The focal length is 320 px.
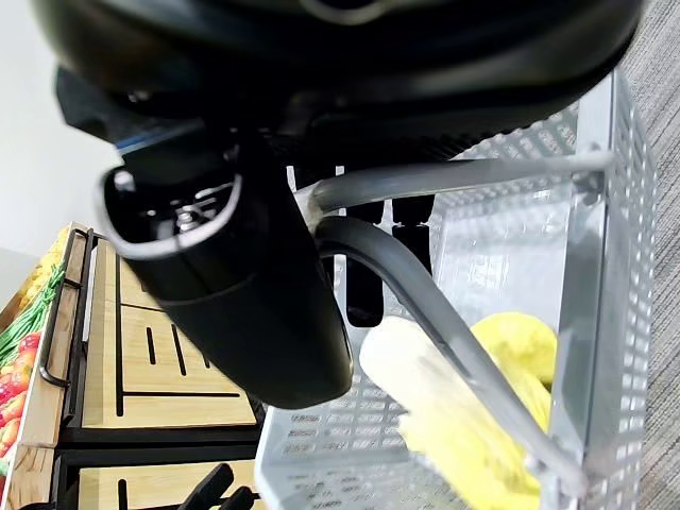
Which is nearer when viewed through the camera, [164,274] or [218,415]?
[164,274]

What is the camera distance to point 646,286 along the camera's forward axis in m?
0.223

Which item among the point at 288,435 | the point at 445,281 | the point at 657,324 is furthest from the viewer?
the point at 657,324

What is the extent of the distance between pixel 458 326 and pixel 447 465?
0.246 m

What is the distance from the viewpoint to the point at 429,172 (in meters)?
0.090

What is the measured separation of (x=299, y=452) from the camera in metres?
0.295

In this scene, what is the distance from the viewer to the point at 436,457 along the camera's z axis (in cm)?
28.7

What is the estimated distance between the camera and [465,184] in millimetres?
99

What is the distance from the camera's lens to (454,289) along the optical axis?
396 mm

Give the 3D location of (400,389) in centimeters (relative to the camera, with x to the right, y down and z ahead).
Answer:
(5.7, 11.7, 30.2)

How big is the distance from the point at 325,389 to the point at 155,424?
3.291 ft

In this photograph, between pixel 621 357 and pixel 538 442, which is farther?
pixel 621 357

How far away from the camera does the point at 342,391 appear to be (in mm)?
87

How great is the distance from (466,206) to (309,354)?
383mm

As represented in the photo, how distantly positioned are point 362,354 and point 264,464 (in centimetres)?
12.9

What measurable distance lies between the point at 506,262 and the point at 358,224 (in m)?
0.322

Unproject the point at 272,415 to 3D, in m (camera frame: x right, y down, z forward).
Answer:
(-0.060, 0.136, 0.289)

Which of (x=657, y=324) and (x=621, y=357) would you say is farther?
(x=657, y=324)

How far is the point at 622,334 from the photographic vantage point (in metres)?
0.180

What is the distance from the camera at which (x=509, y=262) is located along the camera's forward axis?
0.353 metres

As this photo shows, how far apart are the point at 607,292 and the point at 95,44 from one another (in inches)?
7.99

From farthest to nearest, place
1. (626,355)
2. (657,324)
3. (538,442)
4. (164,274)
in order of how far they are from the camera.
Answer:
1. (657,324)
2. (626,355)
3. (538,442)
4. (164,274)

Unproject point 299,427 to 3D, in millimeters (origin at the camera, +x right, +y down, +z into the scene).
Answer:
(-37, 151, 299)
